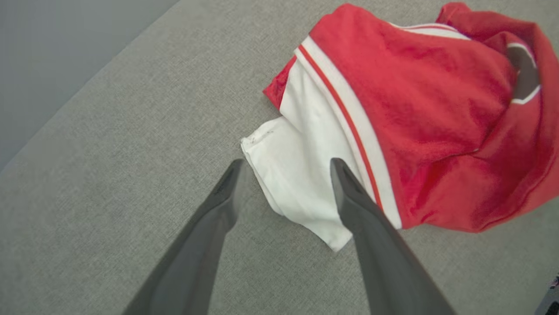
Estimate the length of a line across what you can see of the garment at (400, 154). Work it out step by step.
Real size ≈ 14.7 cm
Opposite edges: (399, 27), (401, 227)
Size in the image = √((401 - 399)² + (227 - 27)²) = 200 px
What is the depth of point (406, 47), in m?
0.144
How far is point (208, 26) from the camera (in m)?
0.218
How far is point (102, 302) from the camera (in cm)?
16.3
